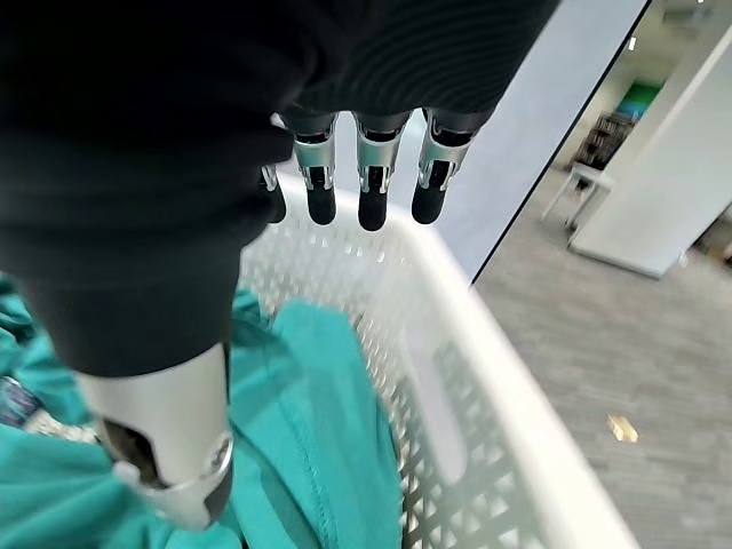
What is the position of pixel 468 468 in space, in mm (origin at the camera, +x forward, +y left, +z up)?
(160, -53, -78)

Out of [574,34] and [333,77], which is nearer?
[333,77]

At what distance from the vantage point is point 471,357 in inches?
7.18

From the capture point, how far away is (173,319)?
55 mm

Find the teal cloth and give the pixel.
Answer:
(309,435)

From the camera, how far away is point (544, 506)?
0.381ft

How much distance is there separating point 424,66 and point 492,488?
146mm

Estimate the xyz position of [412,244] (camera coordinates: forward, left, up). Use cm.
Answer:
(28.6, -5.0, 3.7)

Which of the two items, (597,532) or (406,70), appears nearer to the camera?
(406,70)

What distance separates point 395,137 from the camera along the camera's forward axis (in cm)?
14.0

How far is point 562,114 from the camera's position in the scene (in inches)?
19.80

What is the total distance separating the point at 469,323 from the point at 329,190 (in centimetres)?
10.6

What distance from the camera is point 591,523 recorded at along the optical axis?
0.11m

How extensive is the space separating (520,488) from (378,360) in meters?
0.17

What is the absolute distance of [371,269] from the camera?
318 mm

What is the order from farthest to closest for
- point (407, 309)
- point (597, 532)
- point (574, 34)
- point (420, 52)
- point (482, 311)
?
point (574, 34), point (407, 309), point (482, 311), point (597, 532), point (420, 52)

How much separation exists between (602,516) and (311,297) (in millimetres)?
254

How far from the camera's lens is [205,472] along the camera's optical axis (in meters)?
0.07
